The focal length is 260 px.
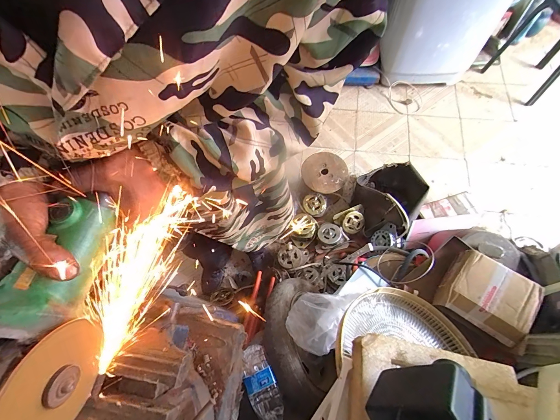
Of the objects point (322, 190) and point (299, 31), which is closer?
point (299, 31)

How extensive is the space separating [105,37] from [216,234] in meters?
0.454

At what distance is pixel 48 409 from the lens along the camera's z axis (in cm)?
21.3

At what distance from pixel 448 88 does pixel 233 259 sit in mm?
1642

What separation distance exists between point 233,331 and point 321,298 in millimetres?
451

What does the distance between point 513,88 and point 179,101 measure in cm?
178.7

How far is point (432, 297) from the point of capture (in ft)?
2.713

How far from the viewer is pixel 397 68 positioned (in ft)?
5.654

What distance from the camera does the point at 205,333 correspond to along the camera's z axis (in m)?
0.431

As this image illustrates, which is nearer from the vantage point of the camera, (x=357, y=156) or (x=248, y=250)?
(x=248, y=250)

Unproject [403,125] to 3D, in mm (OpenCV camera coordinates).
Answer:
(744, -508, 1589)

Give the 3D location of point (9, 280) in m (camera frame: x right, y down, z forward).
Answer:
(-0.240, 0.063, 0.234)

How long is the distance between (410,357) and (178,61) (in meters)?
0.609

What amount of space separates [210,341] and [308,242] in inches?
37.19

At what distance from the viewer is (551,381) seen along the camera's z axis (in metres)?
0.472

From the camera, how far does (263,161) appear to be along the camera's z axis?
36.1 centimetres

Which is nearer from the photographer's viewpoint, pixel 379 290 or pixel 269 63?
pixel 269 63

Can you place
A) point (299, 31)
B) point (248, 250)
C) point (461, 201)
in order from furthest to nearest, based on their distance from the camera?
point (461, 201) → point (248, 250) → point (299, 31)

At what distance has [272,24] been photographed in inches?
9.01

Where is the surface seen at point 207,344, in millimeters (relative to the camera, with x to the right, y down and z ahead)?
(-116, 217, 424)

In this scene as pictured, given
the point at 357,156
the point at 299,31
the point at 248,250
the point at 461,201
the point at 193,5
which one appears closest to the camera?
the point at 193,5

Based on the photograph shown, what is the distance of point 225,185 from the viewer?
38.6cm

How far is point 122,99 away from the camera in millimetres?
212
